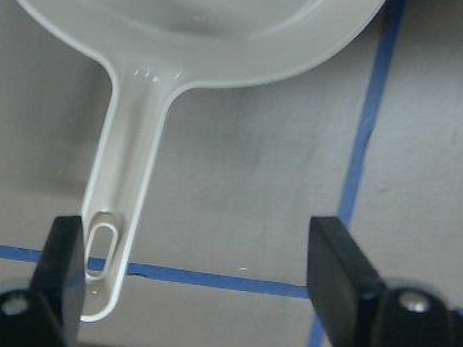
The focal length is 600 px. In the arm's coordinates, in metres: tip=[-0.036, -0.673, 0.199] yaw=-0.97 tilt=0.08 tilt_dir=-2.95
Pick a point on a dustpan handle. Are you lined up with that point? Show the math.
Dustpan handle: at (144, 92)
Going straight down, the gripper lands at: (194, 80)
Gap right in the picture ~ -0.025 m
Gap up in the picture ~ 0.000 m
Picture right, in the arm's axes = (cos(yaw), sin(yaw)) = (cos(-0.97), sin(-0.97)) = (0.565, -0.825)
Picture up, in the arm's axes = (-sin(yaw), cos(yaw)) = (0.825, 0.565)
Move = gap right * picture right + gap up * picture up = -0.025 * (0.565, -0.825) + 0.000 * (0.825, 0.565) = (-0.014, 0.021) m
New position = tip + move = (-0.036, -0.673) + (-0.014, 0.021) = (-0.050, -0.652) m
Distance to move = sqrt((-0.014)**2 + 0.021**2) = 0.025 m
Lined up (within 0.02 m)? 0.025 >= 0.02, so no
